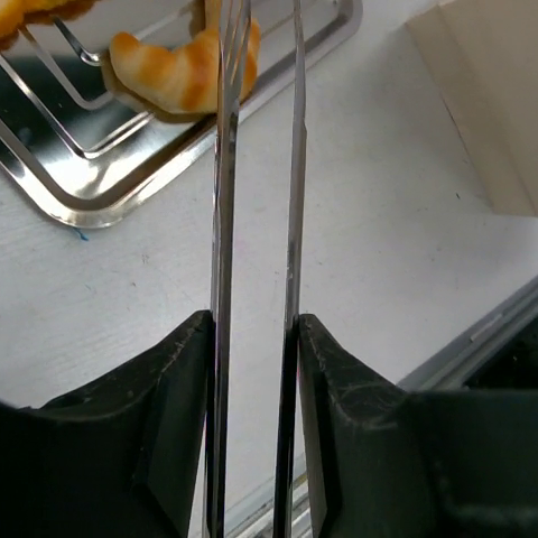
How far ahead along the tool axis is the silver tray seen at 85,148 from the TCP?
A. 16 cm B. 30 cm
A
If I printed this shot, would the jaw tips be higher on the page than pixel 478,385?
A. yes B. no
A
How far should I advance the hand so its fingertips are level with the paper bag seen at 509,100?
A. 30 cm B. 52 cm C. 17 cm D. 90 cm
A
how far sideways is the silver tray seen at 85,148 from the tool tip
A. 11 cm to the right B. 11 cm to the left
B
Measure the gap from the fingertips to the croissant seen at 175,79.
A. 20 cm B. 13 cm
A
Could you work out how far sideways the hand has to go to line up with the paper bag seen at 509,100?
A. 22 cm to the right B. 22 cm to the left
A
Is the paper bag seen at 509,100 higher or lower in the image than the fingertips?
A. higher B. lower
A
